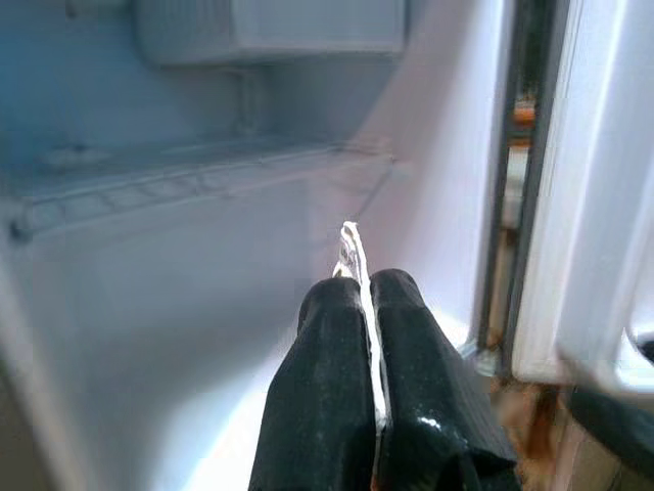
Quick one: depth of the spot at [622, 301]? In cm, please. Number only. 34.1
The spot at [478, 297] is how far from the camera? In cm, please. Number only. 44.7
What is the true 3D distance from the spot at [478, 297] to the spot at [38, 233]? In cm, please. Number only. 39.6
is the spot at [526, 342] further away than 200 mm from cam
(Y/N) Y
